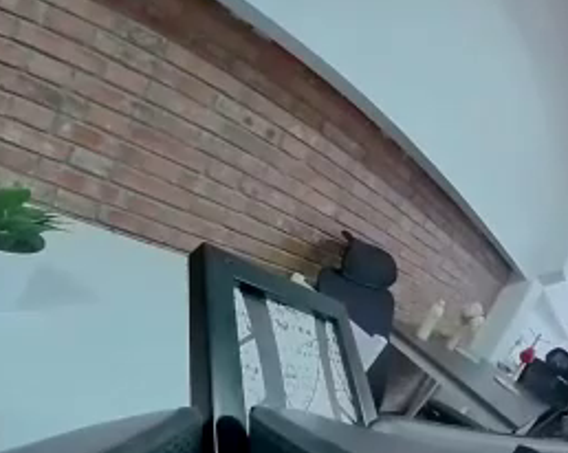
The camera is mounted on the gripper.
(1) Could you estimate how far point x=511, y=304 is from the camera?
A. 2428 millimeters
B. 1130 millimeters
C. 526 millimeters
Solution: A
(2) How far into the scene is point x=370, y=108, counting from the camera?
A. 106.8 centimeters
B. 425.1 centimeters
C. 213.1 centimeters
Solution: A
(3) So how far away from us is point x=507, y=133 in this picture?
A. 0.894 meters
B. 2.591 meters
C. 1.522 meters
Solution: C
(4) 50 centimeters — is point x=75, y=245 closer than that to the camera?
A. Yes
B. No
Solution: B
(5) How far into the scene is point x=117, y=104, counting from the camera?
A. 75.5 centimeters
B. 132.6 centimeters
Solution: A
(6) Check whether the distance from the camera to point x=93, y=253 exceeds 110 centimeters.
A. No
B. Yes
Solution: A
